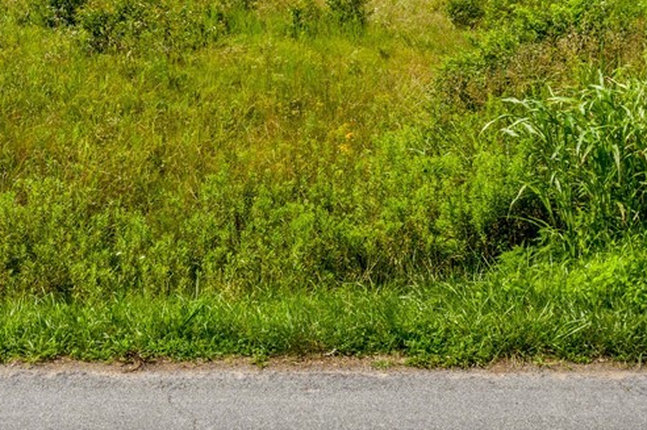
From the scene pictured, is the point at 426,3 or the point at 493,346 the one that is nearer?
the point at 493,346

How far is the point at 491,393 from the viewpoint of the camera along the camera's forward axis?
3.86 m

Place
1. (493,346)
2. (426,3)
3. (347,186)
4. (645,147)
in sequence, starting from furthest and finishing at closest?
(426,3)
(347,186)
(645,147)
(493,346)

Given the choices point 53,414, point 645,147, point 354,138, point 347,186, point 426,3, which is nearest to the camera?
point 53,414

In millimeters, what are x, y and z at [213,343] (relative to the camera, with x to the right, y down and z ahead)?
(-530, 616, 4219)

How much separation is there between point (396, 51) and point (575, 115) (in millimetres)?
5704

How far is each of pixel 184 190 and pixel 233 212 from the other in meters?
0.65

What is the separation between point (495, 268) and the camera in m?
5.25

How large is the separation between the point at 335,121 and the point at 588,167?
3435 mm

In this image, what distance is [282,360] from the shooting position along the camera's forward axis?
163 inches

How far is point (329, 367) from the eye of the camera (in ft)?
13.4

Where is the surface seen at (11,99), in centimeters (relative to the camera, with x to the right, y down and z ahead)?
(-306, -114, 840)

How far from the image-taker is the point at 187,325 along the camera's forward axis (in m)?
4.31

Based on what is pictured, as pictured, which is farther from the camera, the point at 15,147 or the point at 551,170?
the point at 15,147

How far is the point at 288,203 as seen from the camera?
629 cm

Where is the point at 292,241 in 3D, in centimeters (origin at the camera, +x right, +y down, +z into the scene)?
(-20, 17, 564)

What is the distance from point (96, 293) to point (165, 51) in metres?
6.00

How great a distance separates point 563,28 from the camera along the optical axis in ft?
30.7

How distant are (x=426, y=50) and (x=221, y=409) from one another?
8432 mm

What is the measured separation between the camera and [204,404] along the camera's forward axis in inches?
145

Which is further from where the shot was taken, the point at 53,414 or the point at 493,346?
the point at 493,346

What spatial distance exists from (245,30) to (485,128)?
632 cm

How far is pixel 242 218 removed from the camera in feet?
20.2
